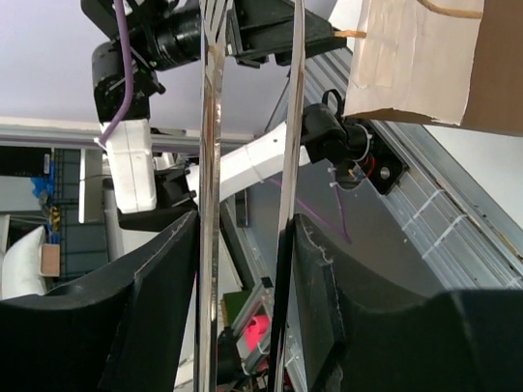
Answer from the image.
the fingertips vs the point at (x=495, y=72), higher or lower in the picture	lower
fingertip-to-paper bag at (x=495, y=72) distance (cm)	20
